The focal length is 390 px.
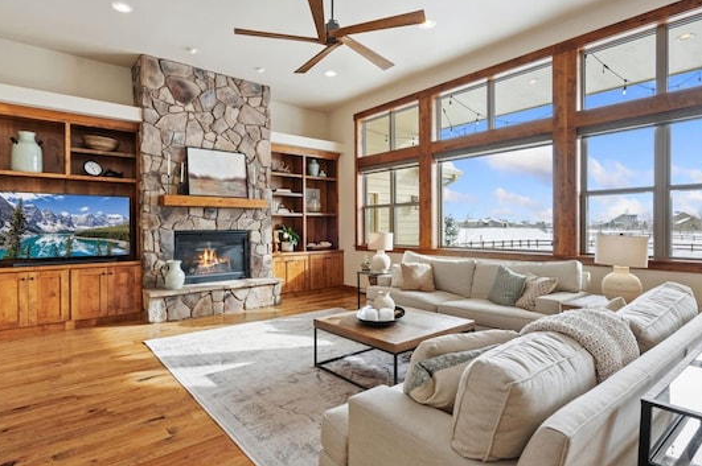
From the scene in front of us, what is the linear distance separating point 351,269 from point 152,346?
4.09 m

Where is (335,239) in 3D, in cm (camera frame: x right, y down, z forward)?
(-32, 13, 795)

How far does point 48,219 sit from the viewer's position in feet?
16.0

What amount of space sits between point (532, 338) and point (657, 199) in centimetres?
378

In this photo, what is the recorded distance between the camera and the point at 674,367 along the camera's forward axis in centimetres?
141

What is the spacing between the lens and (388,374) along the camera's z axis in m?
3.31

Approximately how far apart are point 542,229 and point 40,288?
20.2 ft

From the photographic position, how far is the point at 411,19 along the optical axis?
307cm

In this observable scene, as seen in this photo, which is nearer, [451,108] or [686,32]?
[686,32]

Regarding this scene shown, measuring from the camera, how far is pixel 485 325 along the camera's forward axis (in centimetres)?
382

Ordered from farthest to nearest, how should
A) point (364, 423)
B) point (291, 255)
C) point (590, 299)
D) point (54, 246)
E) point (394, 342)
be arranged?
point (291, 255), point (54, 246), point (590, 299), point (394, 342), point (364, 423)

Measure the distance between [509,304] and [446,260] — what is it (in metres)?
1.12

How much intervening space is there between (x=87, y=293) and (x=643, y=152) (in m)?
6.64

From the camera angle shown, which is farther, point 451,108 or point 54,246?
point 451,108

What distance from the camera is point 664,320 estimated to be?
5.93ft

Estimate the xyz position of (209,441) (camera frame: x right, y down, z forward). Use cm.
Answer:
(-83, 122, 231)

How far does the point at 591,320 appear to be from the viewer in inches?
59.3

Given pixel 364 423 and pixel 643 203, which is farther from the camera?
pixel 643 203

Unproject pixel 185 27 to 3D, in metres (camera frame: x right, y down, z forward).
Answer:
(-1.91, -2.38, 4.54)

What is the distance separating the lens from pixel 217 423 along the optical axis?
98.9 inches

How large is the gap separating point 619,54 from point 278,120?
5426 millimetres

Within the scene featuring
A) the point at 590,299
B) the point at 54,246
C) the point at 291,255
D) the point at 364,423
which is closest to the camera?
the point at 364,423

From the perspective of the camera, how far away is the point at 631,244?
133 inches
